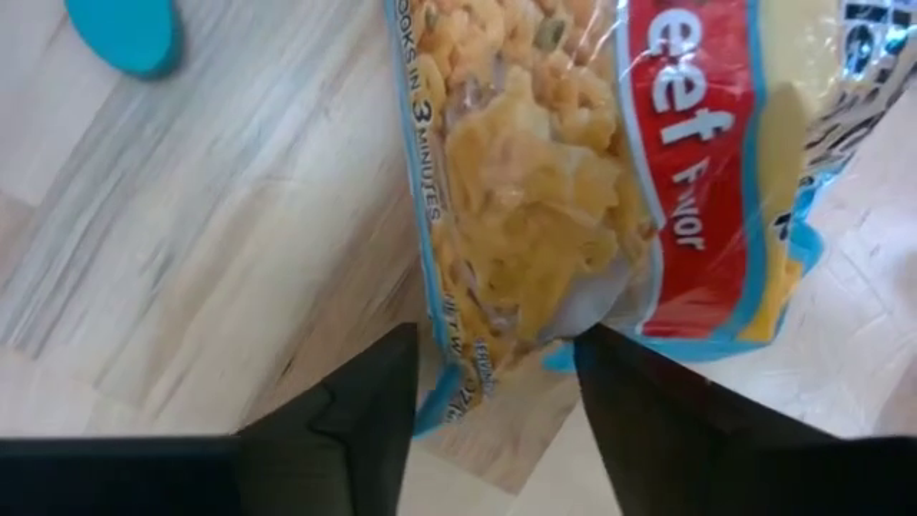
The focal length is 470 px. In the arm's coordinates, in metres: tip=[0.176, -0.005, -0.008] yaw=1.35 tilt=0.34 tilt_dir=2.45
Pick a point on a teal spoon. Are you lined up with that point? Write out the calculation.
Teal spoon: pixel (129, 29)
Going straight down, the gripper lands at: (504, 343)
Error right in the picture ≈ -0.078 m
Error up in the picture ≈ 0.068 m
Picture right, in the arm's axes = (cos(yaw), sin(yaw)) = (cos(1.35), sin(1.35)) = (0.219, 0.976)
Picture up, in the arm's axes = (-sin(yaw), cos(yaw)) = (-0.976, 0.219)
Move = error right × picture right + error up × picture up = -0.078 × (0.219, 0.976) + 0.068 × (-0.976, 0.219) = (-0.083, -0.061) m
Goal = tip + move = (0.176, -0.005) + (-0.083, -0.061) = (0.093, -0.066) m
Distance to move = √((-0.083)² + (-0.061)²) = 0.103 m
Lined up (within 0.02 m)? 0.103 ≥ 0.02, so no
